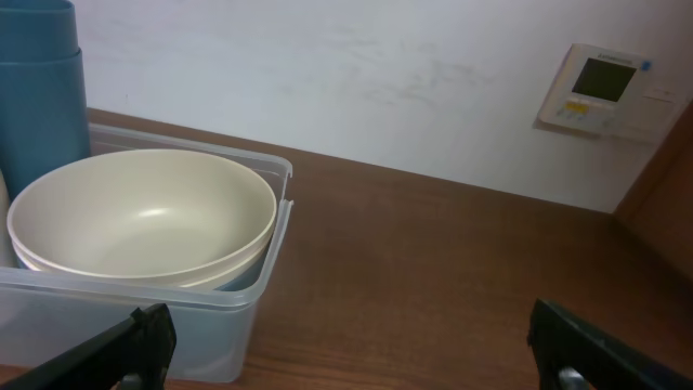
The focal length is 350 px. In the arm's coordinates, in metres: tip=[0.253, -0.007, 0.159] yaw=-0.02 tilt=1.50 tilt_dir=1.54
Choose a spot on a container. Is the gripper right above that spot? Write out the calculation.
Container: at (59, 308)
Going straight down, the gripper lands: below the picture
Gap right in the picture ≈ -0.131 m
Gap up in the picture ≈ 0.061 m
Picture right, in the arm's axes = (cos(yaw), sin(yaw)) = (cos(-0.02), sin(-0.02)) = (1.000, -0.020)
Picture up, in the arm's axes = (-sin(yaw), cos(yaw)) = (0.020, 1.000)
Move = gap right × picture right + gap up × picture up = -0.131 × (1.000, -0.020) + 0.061 × (0.020, 1.000) = (-0.130, 0.064) m
Goal = tip + move = (0.253, -0.007) + (-0.130, 0.064) = (0.123, 0.057) m
Distance to move = √((-0.130)² + 0.064²) = 0.145 m
Lined up (within 0.02 m)? 0.145 ≥ 0.02, so no
